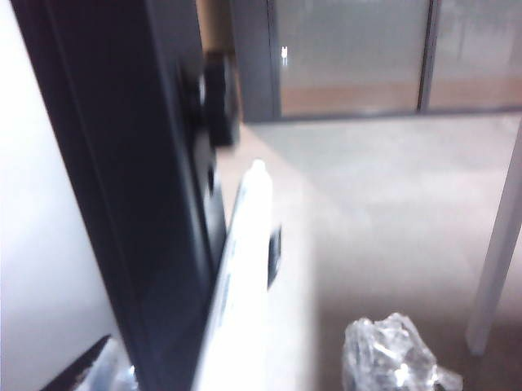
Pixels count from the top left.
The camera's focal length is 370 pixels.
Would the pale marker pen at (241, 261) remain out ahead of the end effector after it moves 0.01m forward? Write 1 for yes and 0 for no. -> 1
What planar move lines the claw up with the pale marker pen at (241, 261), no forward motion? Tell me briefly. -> The offset is 0.001m right and 0.007m up.
